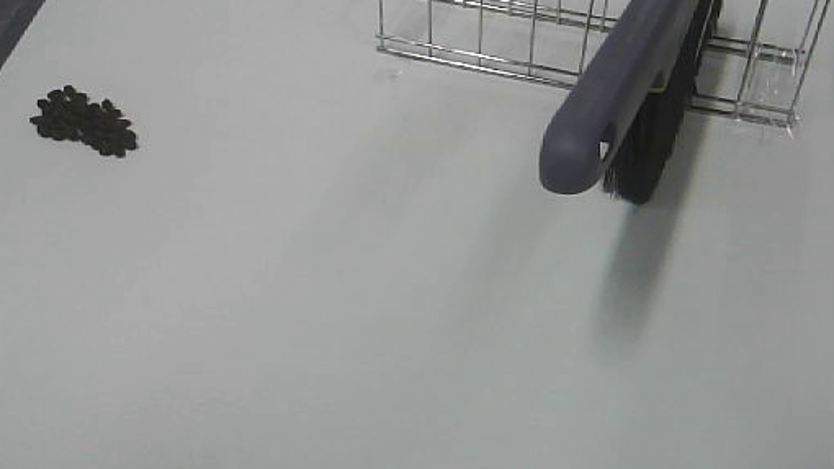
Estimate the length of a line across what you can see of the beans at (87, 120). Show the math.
Physical span: about 6.8 cm
Edge pixels: (37, 106), (136, 135)
Span in the image = sqrt((136 - 37)^2 + (135 - 106)^2) = 103 px
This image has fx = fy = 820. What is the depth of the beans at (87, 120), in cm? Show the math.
Depth = focal length * physical span / span in the image = 820 * 6.8 / 103 = 54.1 cm
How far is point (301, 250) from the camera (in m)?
0.465
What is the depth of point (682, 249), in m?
0.480
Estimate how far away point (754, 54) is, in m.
0.565
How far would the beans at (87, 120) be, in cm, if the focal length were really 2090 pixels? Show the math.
Depth = focal length * physical span / span in the image = 2090 * 6.8 / 103 = 138.0 cm
